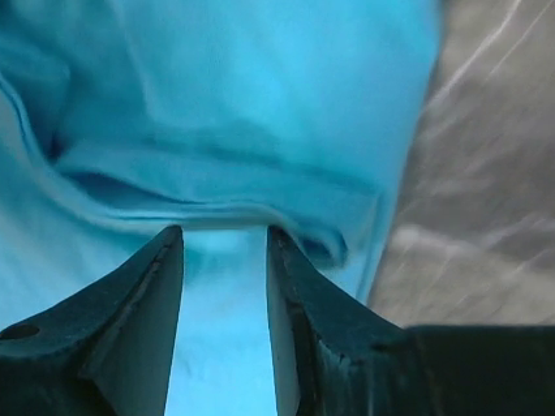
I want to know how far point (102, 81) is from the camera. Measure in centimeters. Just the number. 16.8
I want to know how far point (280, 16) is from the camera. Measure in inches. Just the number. 5.2
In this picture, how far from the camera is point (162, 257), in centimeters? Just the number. 11.8
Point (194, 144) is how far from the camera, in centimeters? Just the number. 16.3
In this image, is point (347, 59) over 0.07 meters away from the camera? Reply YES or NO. YES
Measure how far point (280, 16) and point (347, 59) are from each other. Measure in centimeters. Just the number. 2.1
